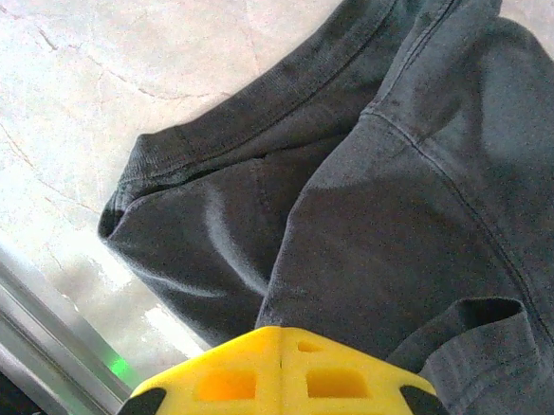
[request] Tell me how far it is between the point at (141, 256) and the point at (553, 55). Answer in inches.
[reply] 10.1 inches.
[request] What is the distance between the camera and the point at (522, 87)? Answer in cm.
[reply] 19.4 centimetres.
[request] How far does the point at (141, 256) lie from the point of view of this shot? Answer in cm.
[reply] 17.1 centimetres.
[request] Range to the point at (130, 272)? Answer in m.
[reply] 0.195 metres.
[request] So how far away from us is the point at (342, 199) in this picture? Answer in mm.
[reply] 188 millimetres.
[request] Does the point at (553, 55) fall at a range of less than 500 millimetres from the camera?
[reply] Yes.
